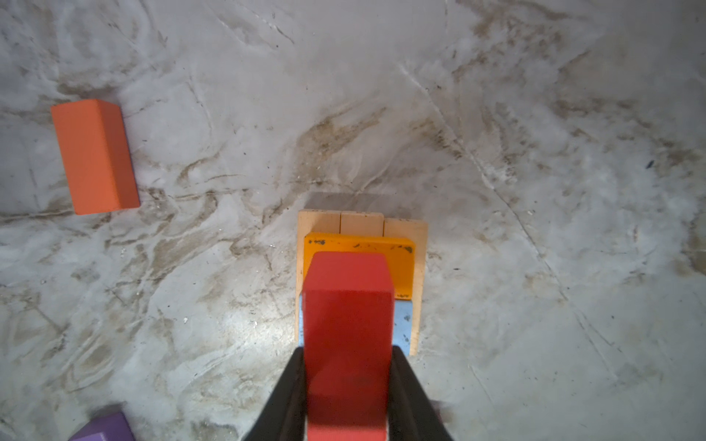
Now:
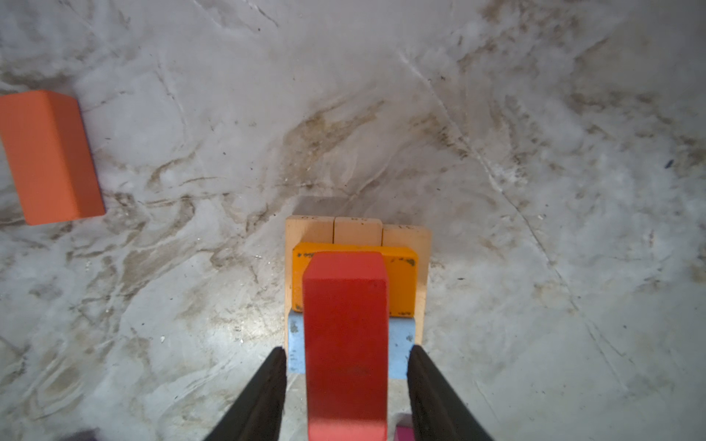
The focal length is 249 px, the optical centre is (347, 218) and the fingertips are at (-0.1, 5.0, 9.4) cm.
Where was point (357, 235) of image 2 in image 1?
[361, 227]
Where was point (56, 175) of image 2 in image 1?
[102, 171]
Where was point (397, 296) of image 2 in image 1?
[396, 281]
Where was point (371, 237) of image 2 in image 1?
[373, 229]
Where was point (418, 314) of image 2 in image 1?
[416, 299]
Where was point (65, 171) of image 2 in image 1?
[109, 168]
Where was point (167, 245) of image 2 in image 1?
[192, 235]
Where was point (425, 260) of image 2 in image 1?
[423, 250]
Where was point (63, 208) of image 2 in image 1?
[106, 201]
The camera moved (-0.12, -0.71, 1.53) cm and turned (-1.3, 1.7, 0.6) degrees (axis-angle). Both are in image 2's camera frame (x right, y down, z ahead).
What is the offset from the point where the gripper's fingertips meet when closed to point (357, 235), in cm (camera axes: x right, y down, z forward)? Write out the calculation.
In image 1: (361, 227)
Lens distortion: small
With the camera's turn undone = (361, 227) rotated by (1.3, -1.7, -0.6) degrees = (354, 221)
Shift in y = 221 - 235 = -14 px
Pixels from centre = 221 - 218 = 3 px
Depth = (focal length · move down - pixels from centre · move ahead) / shift = (249 · (-0.71) - 3 · 1.53) / (-14) = (-176.79 - 4.59) / (-14) = -181.38 / (-14) = 13.0 cm
Right of the camera = (x - centre x) · depth / focal length = (357 - 347) · 13.0 / 249 = 0.5 cm
Down from the camera = (y - centre y) · depth / focal length = (235 - 218) · 13.0 / 249 = 0.9 cm
From the fingertips = (right, down, depth) - fingertips = (0.5, 0.9, 13.0) - (-0.1, 5.0, 9.4) = (0.6, -4.1, 3.6) cm
Between the fingers? no
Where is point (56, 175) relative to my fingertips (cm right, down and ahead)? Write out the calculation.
In image 1: (102, 171)
Lens distortion: small
With the camera's turn undone = (102, 171) rotated by (1.3, -1.7, -0.6) degrees = (85, 166)
Shift in x = 85 - 56 = 29 px
Pixels from centre = 85 - 347 = -262 px
Depth = (focal length · move right - pixels from centre · move ahead) / shift = (249 · (-0.12) - (-262) · 1.53) / 29 = (-29.88 - (-400.86)) / 29 = 370.98 / 29 = 12.8 cm
Right of the camera = (x - centre x) · depth / focal length = (56 - 347) · 12.8 / 249 = -15.0 cm
Down from the camera = (y - centre y) · depth / focal length = (175 - 218) · 12.8 / 249 = -2.2 cm
From the fingertips = (right, down, depth) - fingertips = (-15.0, -2.2, 12.8) - (-0.1, 5.0, 9.4) = (-14.9, -7.2, 3.4) cm
Between the fingers? no
